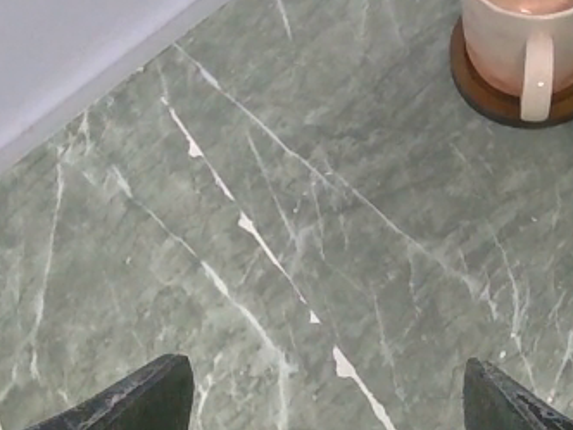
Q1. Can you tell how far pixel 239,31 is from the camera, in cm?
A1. 52.9 centimeters

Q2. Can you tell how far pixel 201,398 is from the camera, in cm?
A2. 43.3 centimeters

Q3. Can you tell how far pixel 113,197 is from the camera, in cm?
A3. 51.0 centimeters

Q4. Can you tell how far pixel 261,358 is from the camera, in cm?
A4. 43.1 centimeters

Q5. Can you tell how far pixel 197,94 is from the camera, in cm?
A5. 52.1 centimeters

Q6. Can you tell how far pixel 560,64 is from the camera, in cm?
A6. 38.7 centimeters

